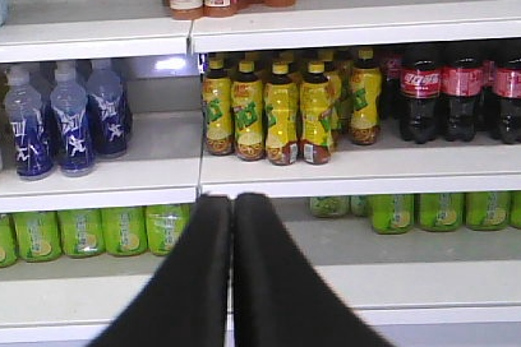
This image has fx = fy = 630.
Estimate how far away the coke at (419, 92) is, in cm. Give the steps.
Real size ≈ 7.2 cm
Opposite edges: (402, 92), (439, 94)
Apparent size = sqrt((439 - 402)^2 + (94 - 92)^2) = 37 px
Distance = focal length * real size / apparent size = 630 * 7.2 / 37 = 122.6 cm
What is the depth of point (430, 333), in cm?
125.0
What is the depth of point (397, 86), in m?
1.332
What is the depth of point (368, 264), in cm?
134.8
